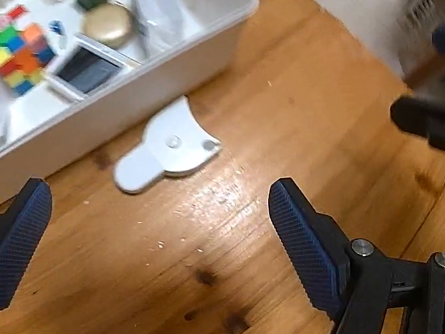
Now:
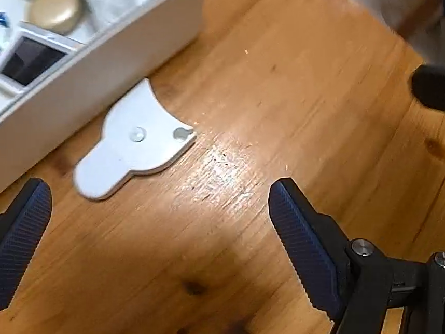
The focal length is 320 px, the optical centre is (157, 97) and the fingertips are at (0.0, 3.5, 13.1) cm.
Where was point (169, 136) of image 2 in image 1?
[199, 147]
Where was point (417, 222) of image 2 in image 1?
[402, 244]
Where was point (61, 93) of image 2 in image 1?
[115, 102]
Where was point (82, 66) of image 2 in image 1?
[136, 83]
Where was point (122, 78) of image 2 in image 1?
[164, 94]
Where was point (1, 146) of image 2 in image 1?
[61, 137]
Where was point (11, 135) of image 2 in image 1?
[67, 131]
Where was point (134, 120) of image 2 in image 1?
[171, 129]
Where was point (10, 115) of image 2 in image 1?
[71, 115]
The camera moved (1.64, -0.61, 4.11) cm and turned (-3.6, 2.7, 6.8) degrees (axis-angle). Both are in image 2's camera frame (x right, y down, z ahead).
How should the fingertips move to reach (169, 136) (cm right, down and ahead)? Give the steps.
Same point in image 1: (199, 147)
Lens distortion: small
Without the rotation = (199, 147) rotated by (3.6, -2.7, -6.8) degrees = (188, 122)
Shift in x = 188 - 169 = 19 px
Pixels from centre = 188 - 157 = 31 px
Depth = (focal length × move right - pixels from centre × move ahead) / shift = (320 × 1.64 - 31 × 4.11) / 19 = (524.8 - 127.41) / 19 = 397.39 / 19 = 20.9 cm
Right of the camera = (x - centre x) × depth / focal length = (169 - 157) × 20.9 / 320 = 0.8 cm
Down from the camera = (y - centre y) × depth / focal length = (136 - 97) × 20.9 / 320 = 2.5 cm
From the fingertips = (right, down, depth) - fingertips = (0.8, 2.5, 20.9) - (0.0, 3.5, 13.1) = (0.8, -1.0, 7.8) cm
Is that point where the fingertips would close? no
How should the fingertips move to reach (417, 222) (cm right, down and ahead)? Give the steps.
Same point in image 1: (402, 244)
Lens distortion: large, but it has little effect on this depth
Without the rotation = (402, 244) rotated by (3.6, -2.7, -6.8) degrees = (387, 189)
Shift in y = 189 - 222 = -33 px
Pixels from centre = 189 - 97 = 92 px
Depth = (focal length × move down - pixels from centre × move ahead) / shift = (320 × (-0.61) - 92 × 4.11) / (-33) = (-195.2 - 378.12) / (-33) = -573.32 / (-33) = 17.4 cm
Right of the camera ≈ 20.5 cm
Down from the camera ≈ 9.8 cm
From the fingertips = (right, down, depth) - fingertips = (20.5, 9.8, 17.4) - (0.0, 3.5, 13.1) = (20.5, 6.3, 4.3) cm
Is that point where the fingertips would close? no
